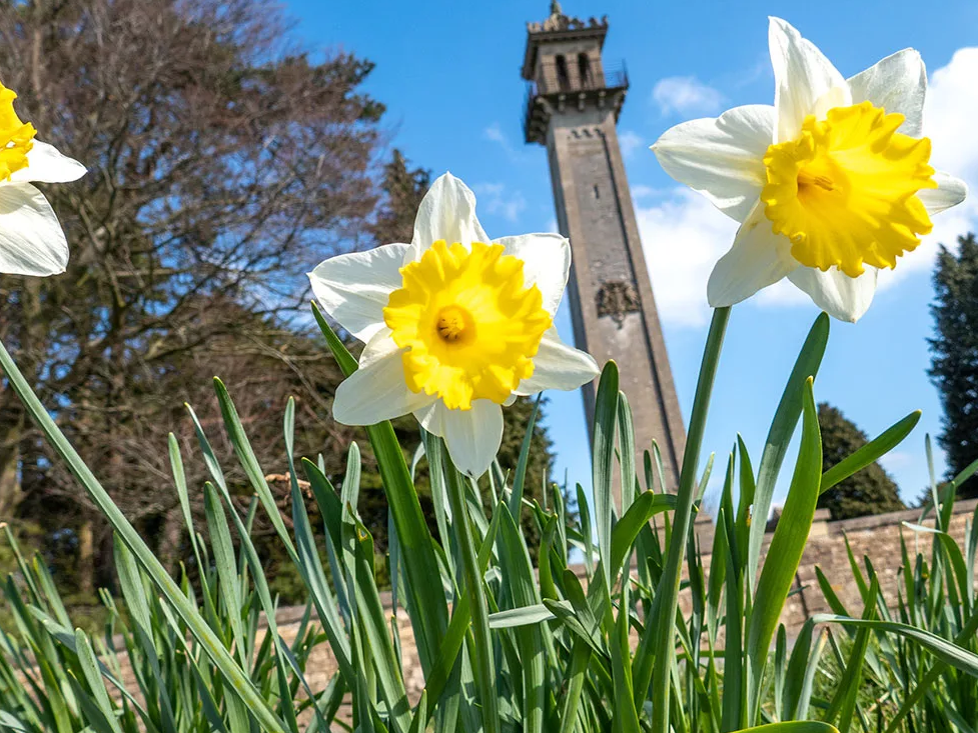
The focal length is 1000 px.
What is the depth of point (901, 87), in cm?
31.1
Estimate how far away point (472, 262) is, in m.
0.295
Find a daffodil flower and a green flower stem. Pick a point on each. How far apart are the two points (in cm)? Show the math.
Daffodil flower: pixel (817, 177), depth ~ 29.2 cm
Green flower stem: pixel (140, 547), depth ~ 30.5 cm
Gap in the image plane ~ 23.0 cm
Depth gap = 30.5 - 29.2 = 1.3 cm
Total distance = sqrt(gap in the image plane**2 + depth gap**2) = sqrt(23.0**2 + 1.3**2) = 23.0 cm
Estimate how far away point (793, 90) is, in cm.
29.8
